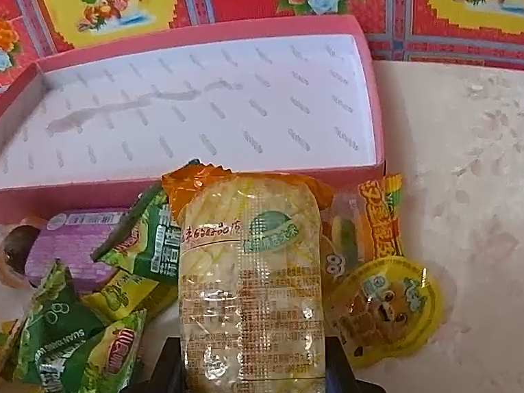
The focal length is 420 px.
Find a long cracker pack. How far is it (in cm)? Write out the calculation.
Pixel: (251, 329)
Edges: (180, 331), (323, 331)
Span in the image = 323 − 180 = 143 px
Physical span ≈ 3.7 cm
Depth = focal length × physical span / span in the image = 420 × 3.7 / 143 = 10.9 cm
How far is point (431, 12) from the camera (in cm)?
25.8
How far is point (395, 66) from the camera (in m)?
0.283
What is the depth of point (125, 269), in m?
0.157
